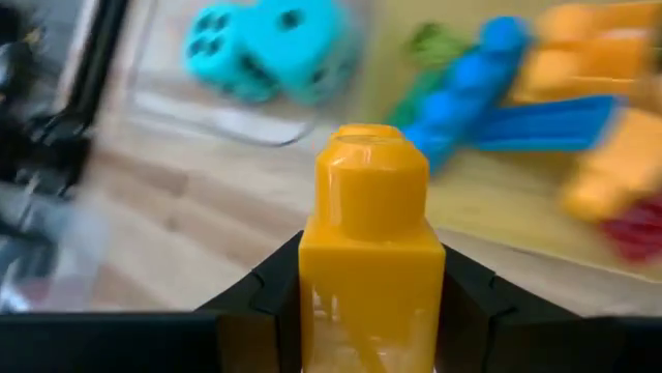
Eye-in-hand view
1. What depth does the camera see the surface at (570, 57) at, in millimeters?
206mm
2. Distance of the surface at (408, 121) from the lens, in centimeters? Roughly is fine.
27cm
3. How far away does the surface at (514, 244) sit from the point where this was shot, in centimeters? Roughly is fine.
26cm
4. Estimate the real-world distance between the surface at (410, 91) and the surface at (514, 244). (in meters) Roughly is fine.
0.15m
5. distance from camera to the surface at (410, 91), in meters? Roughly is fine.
0.28m
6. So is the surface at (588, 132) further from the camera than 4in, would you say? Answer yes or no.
yes
